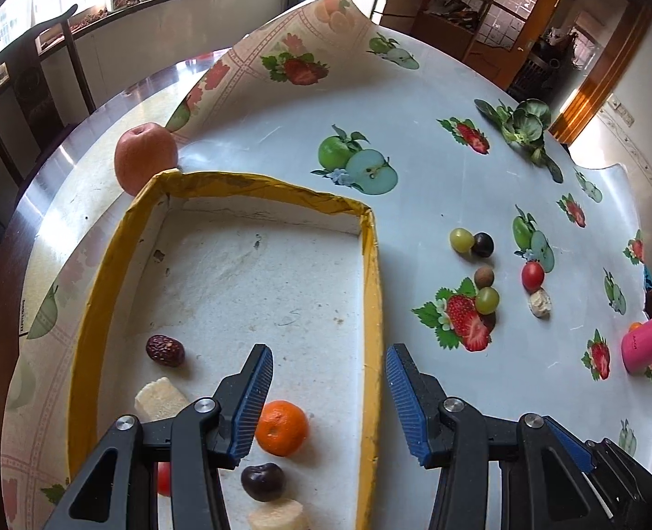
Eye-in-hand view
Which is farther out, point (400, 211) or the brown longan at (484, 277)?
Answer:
Point (400, 211).
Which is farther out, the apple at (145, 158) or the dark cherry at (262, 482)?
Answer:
The apple.
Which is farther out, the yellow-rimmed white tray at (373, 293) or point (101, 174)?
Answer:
Point (101, 174).
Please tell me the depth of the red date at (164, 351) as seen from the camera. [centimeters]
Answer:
16.2 cm.
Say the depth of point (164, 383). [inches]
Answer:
5.8 in.
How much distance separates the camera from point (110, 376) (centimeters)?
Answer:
15.1 cm.
